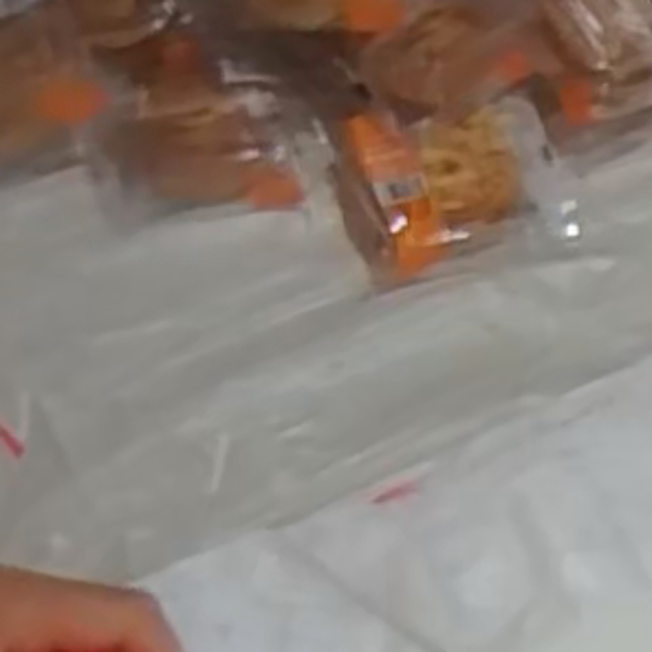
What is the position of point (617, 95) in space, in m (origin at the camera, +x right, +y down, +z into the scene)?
(0.147, -0.116, 0.701)

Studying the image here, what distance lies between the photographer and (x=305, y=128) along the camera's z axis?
2.297 feet

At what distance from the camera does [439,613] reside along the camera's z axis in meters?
0.57

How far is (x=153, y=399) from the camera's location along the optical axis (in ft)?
1.99

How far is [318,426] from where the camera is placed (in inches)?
24.22

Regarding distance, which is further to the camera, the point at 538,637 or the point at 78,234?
the point at 78,234

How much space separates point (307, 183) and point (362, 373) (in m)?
0.11

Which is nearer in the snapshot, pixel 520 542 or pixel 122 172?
pixel 520 542

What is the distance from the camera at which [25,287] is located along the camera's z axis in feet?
2.09

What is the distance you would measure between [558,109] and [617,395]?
6.73 inches

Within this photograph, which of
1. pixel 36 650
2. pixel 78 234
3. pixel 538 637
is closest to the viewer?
pixel 36 650

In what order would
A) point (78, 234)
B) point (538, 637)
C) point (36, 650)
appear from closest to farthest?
point (36, 650), point (538, 637), point (78, 234)

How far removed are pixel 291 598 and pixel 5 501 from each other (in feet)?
0.42

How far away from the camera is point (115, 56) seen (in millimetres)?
705

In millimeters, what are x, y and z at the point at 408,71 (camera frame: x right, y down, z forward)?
(41, -125, 680)

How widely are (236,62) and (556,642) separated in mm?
322

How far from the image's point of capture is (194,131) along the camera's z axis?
67.7cm

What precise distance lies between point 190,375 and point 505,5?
0.25 metres

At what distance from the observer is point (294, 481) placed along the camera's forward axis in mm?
600

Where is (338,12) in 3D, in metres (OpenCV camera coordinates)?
(0.006, -0.154, 0.677)

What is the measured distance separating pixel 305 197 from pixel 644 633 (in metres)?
0.27

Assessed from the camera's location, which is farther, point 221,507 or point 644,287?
point 644,287

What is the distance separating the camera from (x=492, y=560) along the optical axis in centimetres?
58.7
